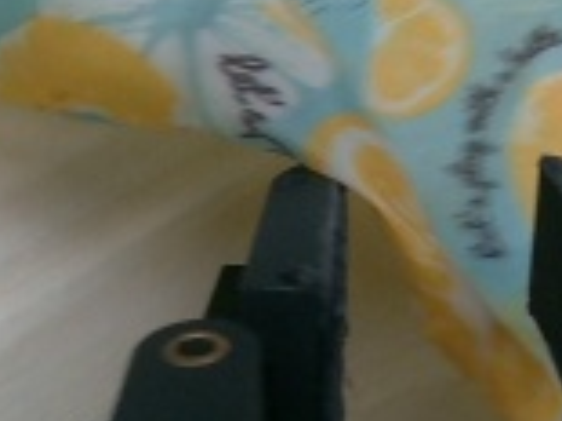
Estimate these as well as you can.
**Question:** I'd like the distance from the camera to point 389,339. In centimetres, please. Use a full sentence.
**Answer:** Point 389,339 sits 16.2 centimetres from the camera.

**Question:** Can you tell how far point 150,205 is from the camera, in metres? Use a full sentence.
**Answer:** Point 150,205 appears at a camera distance of 0.169 metres.

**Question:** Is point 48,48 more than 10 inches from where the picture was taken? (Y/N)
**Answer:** N

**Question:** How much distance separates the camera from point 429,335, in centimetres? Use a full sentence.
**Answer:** Measured from the camera, point 429,335 is 16.2 centimetres away.

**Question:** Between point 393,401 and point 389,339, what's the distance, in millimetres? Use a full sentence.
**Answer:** Point 393,401 and point 389,339 are 12 millimetres apart.

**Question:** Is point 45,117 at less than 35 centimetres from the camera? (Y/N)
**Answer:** Y

